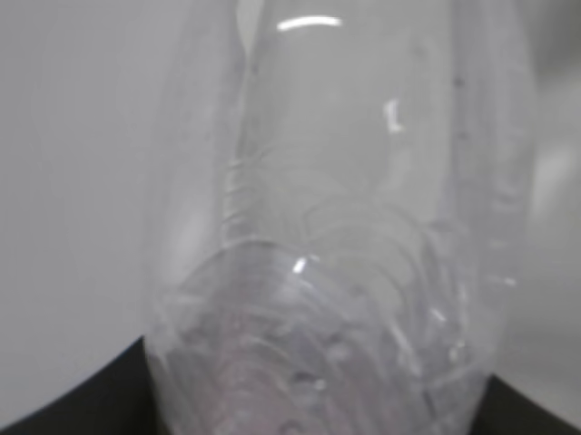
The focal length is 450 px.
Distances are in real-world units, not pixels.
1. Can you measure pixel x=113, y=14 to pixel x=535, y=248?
Roughly 34.6 cm
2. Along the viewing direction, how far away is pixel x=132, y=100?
Roughly 35.9 cm
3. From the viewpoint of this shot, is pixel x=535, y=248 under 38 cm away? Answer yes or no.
Yes
